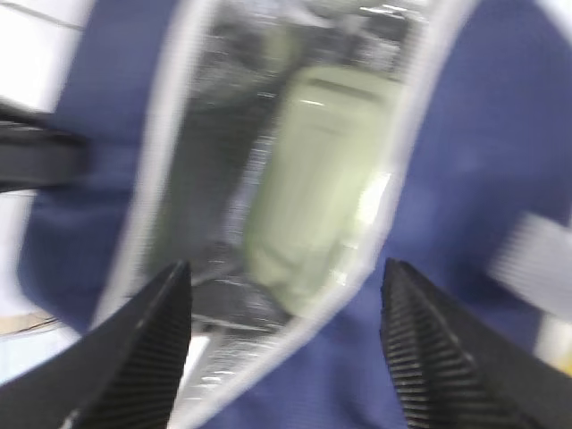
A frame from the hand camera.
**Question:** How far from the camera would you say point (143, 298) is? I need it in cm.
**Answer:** The camera is 9.6cm from point (143, 298).

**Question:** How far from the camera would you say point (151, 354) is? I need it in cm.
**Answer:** The camera is 8.9cm from point (151, 354).

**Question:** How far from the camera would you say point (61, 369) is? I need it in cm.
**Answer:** The camera is 7.2cm from point (61, 369).

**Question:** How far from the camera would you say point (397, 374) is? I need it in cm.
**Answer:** The camera is 10.6cm from point (397, 374).

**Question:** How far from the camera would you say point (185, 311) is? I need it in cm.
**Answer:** The camera is 11.2cm from point (185, 311).

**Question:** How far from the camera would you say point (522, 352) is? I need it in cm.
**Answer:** The camera is 7.5cm from point (522, 352).

